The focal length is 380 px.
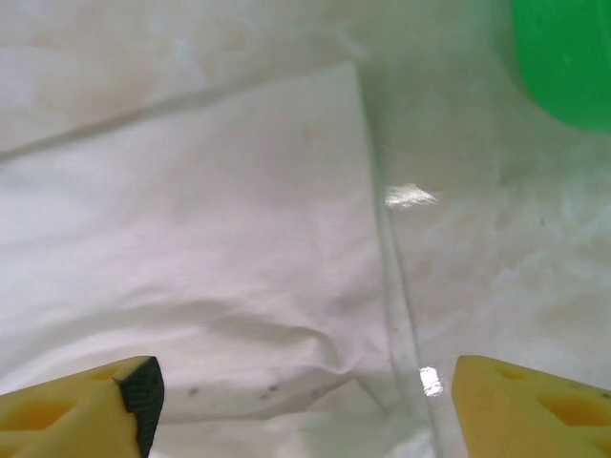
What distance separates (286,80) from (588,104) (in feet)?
0.331

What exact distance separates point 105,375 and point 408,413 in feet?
0.424

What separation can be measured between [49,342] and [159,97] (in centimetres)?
11.4

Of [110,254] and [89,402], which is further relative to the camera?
[110,254]

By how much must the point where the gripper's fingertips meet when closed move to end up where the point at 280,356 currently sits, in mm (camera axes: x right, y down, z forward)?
(-11, 17, 66)

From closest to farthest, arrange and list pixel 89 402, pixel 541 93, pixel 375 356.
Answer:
pixel 89 402
pixel 541 93
pixel 375 356

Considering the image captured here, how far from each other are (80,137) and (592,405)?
178mm

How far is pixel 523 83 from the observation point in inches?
5.60

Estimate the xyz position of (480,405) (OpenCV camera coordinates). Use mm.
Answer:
(38, 37, 81)

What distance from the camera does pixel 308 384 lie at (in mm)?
161

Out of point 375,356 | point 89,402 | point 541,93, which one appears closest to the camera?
point 89,402

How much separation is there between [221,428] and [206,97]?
14.0 cm

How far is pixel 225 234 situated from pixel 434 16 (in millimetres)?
116

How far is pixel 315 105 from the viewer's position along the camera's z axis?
0.475ft

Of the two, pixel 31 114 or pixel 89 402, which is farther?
pixel 31 114

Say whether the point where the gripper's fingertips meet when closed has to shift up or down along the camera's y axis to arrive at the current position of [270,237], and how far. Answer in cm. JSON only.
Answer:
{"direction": "up", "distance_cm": 3.4}

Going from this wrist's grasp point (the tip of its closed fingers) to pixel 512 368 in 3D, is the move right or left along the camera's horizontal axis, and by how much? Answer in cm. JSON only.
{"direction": "right", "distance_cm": 4.5}

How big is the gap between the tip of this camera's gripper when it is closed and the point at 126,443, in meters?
0.042

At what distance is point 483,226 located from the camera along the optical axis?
0.150 meters

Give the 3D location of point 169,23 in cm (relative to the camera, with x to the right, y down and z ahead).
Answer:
(-5.2, -8.0, 14.2)

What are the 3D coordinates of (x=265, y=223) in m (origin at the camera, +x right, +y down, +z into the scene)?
(-0.016, -0.004, 0.152)

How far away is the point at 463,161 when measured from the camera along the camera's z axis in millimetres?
147

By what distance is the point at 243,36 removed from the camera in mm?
142

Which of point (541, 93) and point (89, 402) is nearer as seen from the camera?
point (89, 402)

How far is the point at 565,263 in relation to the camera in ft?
0.498

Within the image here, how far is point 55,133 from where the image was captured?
14.8cm

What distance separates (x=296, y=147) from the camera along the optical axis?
0.483 feet
